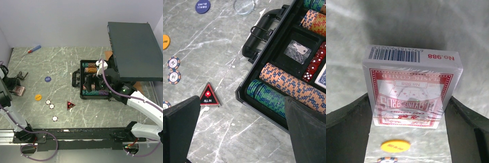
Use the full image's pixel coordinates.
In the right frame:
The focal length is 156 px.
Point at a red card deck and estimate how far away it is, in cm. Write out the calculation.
Location: (412, 76)
Endpoints: (366, 84), (453, 91)
Apparent size = √((453 - 366)² + (91 - 84)²) = 87 px
Real size ≈ 6.4 cm
Distance from the camera = focal length × real size / apparent size = 156 × 6.4 / 87 = 11.5 cm
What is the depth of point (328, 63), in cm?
12.7
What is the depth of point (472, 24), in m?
0.11
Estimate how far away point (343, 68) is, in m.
0.13
